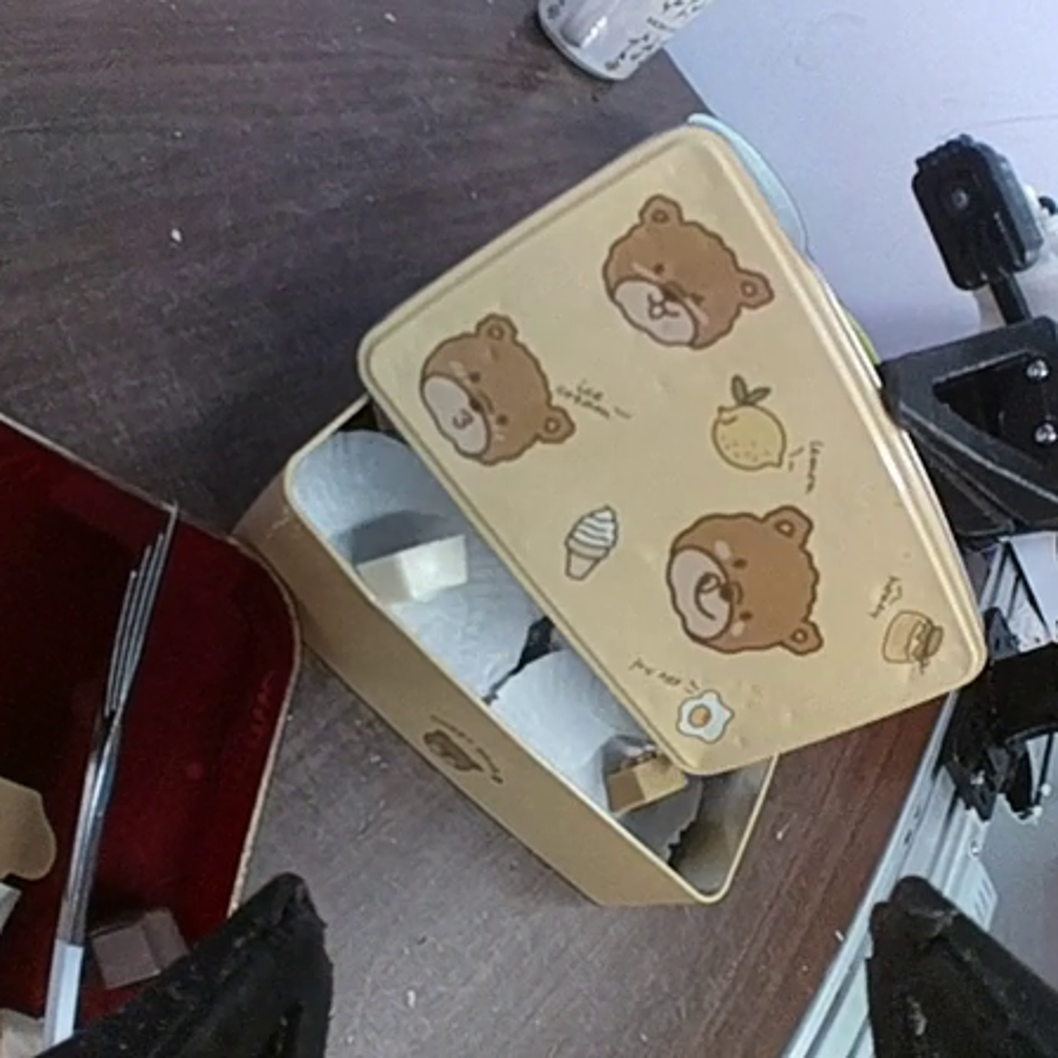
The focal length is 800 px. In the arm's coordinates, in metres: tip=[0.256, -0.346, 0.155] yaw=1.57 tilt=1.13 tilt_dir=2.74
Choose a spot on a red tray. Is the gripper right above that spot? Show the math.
Red tray: at (38, 539)
Spot straight below the gripper: (262, 918)
Offset right in the image ≈ -0.086 m
Offset up in the image ≈ 0.086 m
Image right, in the arm's axes = (cos(yaw), sin(yaw)) = (cos(1.57), sin(1.57)) = (0.001, 1.000)
Image up, in the arm's axes = (-sin(yaw), cos(yaw)) = (-1.000, 0.001)
Move = offset right × image right + offset up × image up = -0.086 × (0.001, 1.000) + 0.086 × (-1.000, 0.001) = (-0.086, -0.086) m
Goal = tip + move = (0.256, -0.346) + (-0.086, -0.086) = (0.170, -0.432) m
Length of the move = √((-0.086)² + (-0.086)²) = 0.122 m
Lined up (within 0.02 m)? 0.122 ≥ 0.02, so no
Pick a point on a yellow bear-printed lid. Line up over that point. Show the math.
Yellow bear-printed lid: at (636, 386)
Spot straight below the gripper: (262, 918)
Offset right in the image ≈ 0.034 m
Offset up in the image ≈ 0.127 m
Image right, in the arm's axes = (cos(yaw), sin(yaw)) = (cos(1.57), sin(1.57)) = (0.001, 1.000)
Image up, in the arm's axes = (-sin(yaw), cos(yaw)) = (-1.000, 0.001)
Move = offset right × image right + offset up × image up = 0.034 × (0.001, 1.000) + 0.127 × (-1.000, 0.001) = (-0.127, 0.034) m
Goal = tip + move = (0.256, -0.346) + (-0.127, 0.034) = (0.129, -0.312) m
Length of the move = √((-0.127)² + 0.034²) = 0.131 m
Lined up already (within 0.02 m)? 0.131 ≥ 0.02, so no
